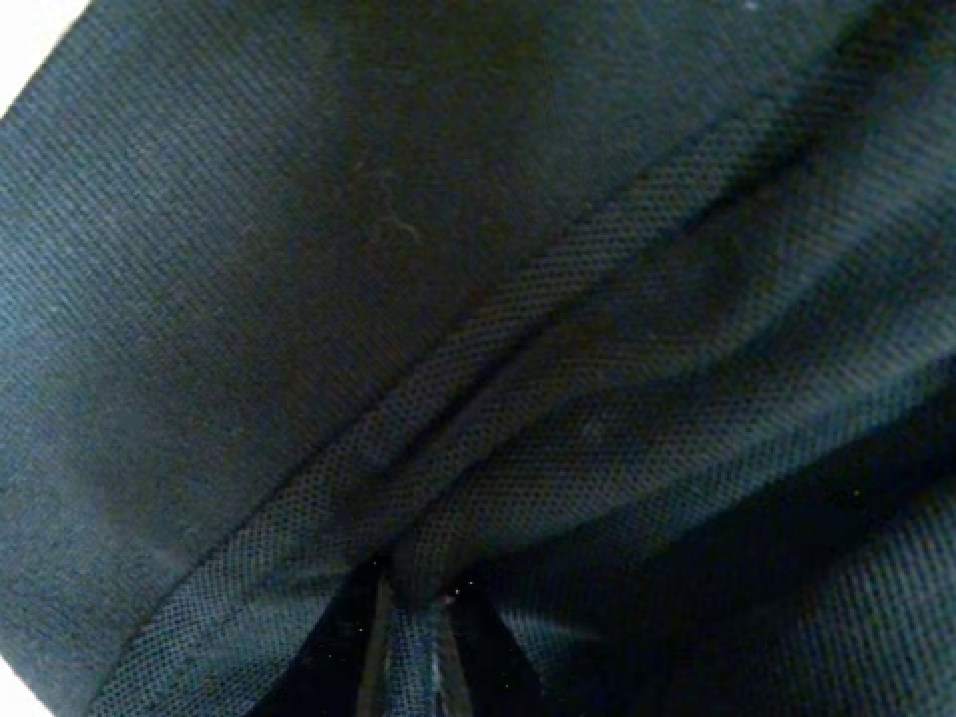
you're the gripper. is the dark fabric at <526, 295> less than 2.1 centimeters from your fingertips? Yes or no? No
